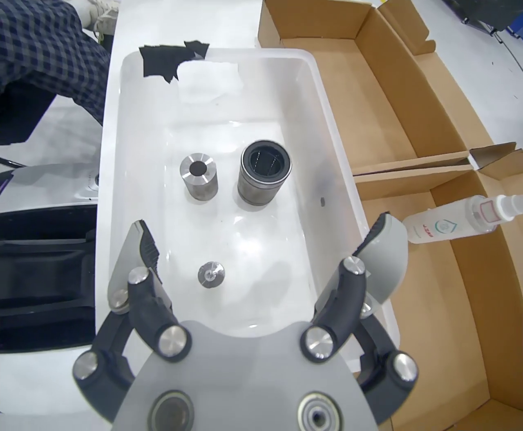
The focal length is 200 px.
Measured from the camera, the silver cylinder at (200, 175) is 0.202 m away.
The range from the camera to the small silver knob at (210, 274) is 0.187 m.
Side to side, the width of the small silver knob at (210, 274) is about 0.026 m.
